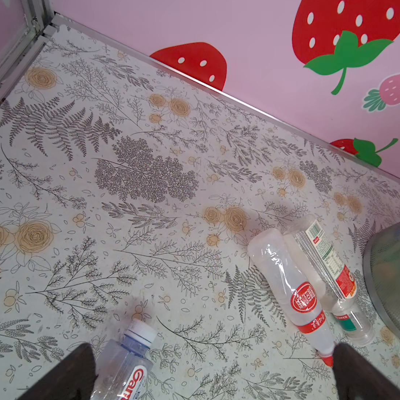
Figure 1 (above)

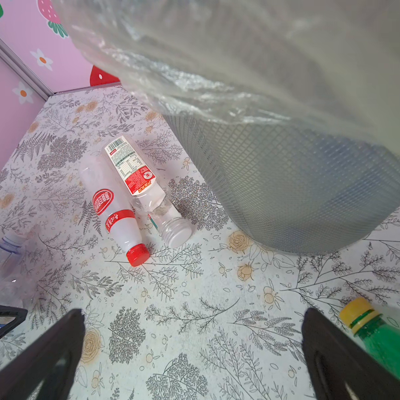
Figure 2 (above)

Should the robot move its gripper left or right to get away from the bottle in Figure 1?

left

